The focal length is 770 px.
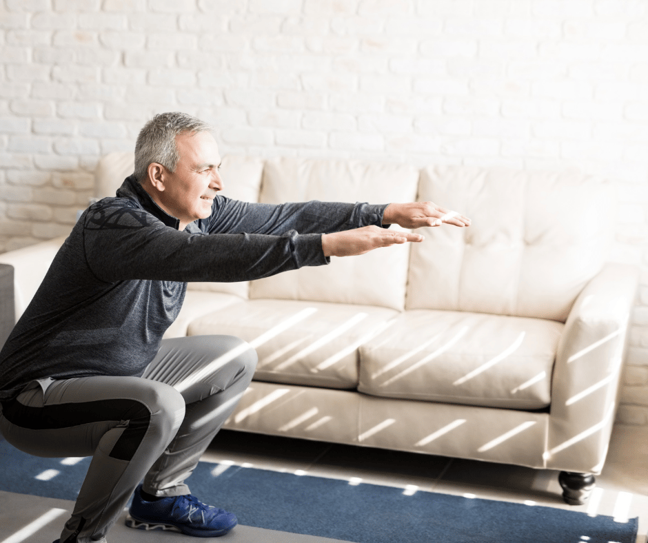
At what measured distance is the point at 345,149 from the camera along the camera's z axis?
10.1 ft

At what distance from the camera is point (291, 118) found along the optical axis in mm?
3121

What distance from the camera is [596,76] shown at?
276 cm

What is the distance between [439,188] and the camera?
8.93ft

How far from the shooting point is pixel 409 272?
2730 mm

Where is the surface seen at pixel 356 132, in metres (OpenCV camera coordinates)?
(0.13, -0.55, 3.06)

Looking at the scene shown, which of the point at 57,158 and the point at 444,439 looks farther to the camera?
the point at 57,158

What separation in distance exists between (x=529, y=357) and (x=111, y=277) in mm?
1168

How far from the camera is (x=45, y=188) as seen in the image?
3.44 m

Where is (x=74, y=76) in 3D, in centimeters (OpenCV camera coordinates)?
(-108, -85, 334)

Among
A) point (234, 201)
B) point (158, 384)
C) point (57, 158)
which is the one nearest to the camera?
point (158, 384)

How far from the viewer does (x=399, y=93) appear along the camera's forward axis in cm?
298

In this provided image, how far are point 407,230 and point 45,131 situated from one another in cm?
173

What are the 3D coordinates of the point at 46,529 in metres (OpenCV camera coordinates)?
(-0.68, 0.63, 1.88)

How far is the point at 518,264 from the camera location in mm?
2588

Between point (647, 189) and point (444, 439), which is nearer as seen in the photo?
point (444, 439)

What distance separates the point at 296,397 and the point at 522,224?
3.22 feet

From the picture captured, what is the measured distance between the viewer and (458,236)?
8.75 feet

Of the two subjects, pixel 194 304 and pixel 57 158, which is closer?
pixel 194 304

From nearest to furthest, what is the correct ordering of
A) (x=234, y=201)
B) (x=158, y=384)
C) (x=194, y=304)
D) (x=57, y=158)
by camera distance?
1. (x=158, y=384)
2. (x=234, y=201)
3. (x=194, y=304)
4. (x=57, y=158)

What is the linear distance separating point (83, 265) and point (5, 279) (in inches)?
37.0

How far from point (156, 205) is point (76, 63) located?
1.94 metres

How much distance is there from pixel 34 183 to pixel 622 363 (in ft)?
8.40
